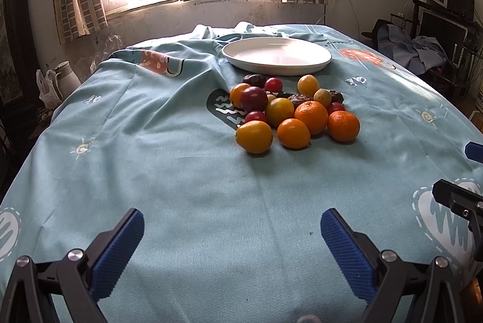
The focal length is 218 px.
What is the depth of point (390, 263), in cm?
5.5
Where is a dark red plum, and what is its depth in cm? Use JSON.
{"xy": [253, 98], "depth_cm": 28.8}
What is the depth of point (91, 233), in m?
0.18
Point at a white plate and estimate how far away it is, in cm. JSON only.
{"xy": [276, 56], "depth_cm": 50.3}
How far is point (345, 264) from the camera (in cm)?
7.7
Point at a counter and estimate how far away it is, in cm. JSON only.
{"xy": [161, 171], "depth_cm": 24.2}
